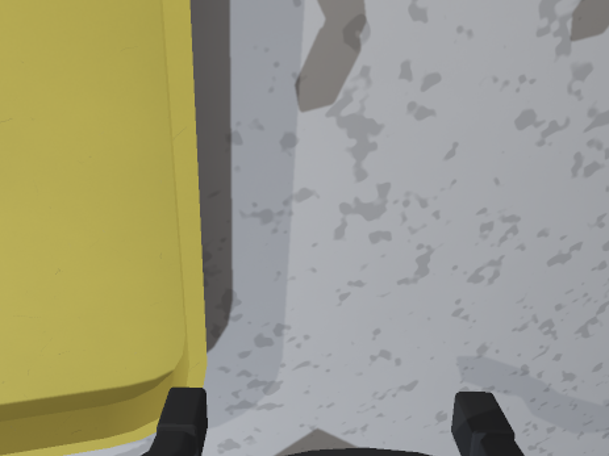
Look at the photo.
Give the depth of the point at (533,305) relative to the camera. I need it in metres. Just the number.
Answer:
0.276
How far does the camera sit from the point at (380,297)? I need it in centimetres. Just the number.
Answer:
24.6
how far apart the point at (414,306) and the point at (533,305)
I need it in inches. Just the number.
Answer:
2.5
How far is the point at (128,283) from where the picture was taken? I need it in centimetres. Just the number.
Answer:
20.3
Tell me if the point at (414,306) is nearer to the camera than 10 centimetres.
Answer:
Nope.
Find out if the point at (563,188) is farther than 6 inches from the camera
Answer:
Yep.
